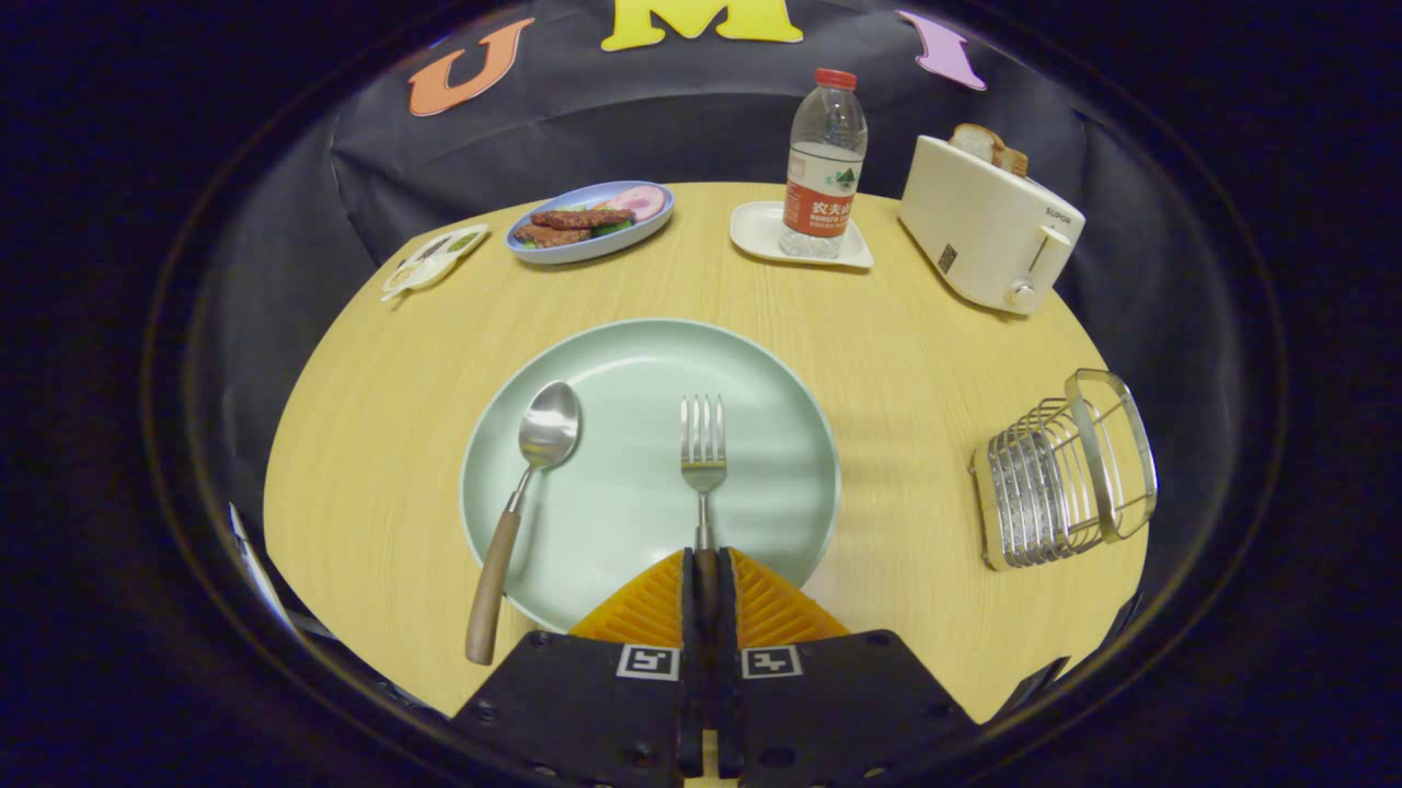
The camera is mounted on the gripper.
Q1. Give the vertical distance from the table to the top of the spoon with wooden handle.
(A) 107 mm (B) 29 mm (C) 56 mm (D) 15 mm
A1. C

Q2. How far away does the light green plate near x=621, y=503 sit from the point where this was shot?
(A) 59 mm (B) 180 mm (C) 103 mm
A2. B

